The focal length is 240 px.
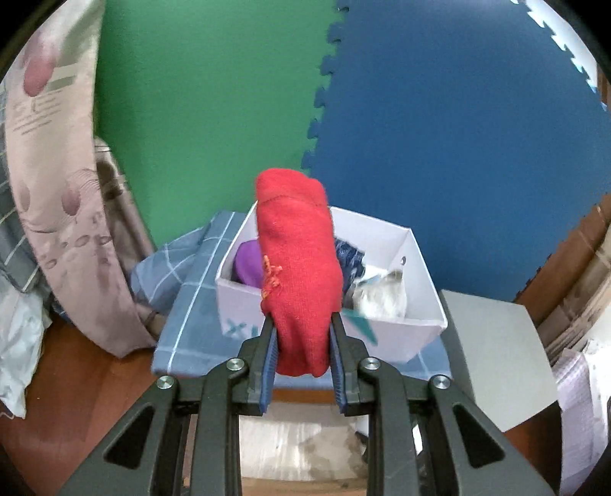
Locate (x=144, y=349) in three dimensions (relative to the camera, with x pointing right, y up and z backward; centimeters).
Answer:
(-58.2, -32.9, -67.7)

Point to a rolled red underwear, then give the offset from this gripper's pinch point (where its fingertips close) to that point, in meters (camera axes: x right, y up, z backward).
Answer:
[298,267], offset (-0.002, 0.031, 0.020)

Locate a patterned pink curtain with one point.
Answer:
(50, 159)

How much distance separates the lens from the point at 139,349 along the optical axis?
669 mm

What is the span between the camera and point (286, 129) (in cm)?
45.9

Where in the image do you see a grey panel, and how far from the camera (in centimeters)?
(495,351), 41.3 centimeters

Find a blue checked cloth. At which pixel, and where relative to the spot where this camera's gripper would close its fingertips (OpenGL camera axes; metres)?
(199,305), offset (-0.164, -0.037, -0.211)

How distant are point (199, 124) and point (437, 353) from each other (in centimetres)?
69.8

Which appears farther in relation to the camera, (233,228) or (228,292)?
(233,228)

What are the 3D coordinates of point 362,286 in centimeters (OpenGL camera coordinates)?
(7.2, -3.4, -28.4)

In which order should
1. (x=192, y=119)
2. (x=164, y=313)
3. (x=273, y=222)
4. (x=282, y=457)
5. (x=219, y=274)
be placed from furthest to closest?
(x=164, y=313), (x=192, y=119), (x=282, y=457), (x=219, y=274), (x=273, y=222)

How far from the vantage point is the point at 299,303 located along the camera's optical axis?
10.6 cm

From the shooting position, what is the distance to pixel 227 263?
0.282 meters

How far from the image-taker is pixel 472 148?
406 millimetres

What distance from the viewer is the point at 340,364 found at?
8.2 centimetres

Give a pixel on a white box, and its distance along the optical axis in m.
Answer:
(386,336), 0.276 m

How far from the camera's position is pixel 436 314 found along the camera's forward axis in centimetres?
28.7

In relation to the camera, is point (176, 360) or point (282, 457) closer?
point (176, 360)

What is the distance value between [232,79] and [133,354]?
0.910 meters

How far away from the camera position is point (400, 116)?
400mm

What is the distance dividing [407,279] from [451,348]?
0.237 m

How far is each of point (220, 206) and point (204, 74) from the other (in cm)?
34.7
